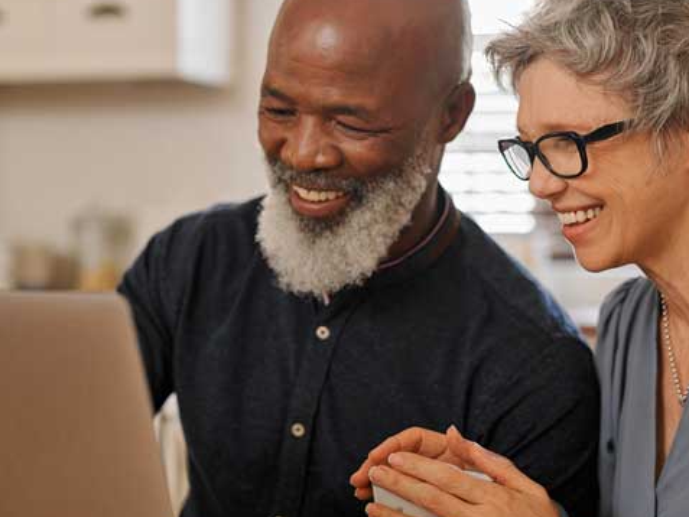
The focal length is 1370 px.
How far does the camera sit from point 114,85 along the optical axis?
11.5 feet

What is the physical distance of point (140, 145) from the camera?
3485mm

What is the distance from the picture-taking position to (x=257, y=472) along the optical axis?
1.71 meters

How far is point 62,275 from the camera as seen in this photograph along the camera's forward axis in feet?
11.6

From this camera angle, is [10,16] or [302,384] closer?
[302,384]

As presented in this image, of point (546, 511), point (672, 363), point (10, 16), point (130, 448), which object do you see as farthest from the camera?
point (10, 16)

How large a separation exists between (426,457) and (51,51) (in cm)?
215

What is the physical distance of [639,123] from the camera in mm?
1342

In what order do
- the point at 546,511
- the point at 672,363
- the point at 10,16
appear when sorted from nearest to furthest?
the point at 546,511 < the point at 672,363 < the point at 10,16

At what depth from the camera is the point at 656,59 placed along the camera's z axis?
134 centimetres

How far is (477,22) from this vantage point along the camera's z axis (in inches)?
137

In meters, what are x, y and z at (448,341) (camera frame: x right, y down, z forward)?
(0.13, 0.10, 1.67)

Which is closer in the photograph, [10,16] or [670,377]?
[670,377]

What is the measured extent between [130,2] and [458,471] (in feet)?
7.03

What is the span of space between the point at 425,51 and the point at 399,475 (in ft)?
2.05

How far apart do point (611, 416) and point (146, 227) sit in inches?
78.0

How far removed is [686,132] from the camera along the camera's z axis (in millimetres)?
1369

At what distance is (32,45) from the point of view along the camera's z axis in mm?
3191

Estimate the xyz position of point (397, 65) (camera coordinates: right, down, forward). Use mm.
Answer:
(63, -227, 1616)

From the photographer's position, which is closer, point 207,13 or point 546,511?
point 546,511

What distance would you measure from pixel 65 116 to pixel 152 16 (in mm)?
548

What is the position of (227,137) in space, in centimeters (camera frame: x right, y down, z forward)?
(-29, -30, 344)

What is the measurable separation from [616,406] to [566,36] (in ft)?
1.39
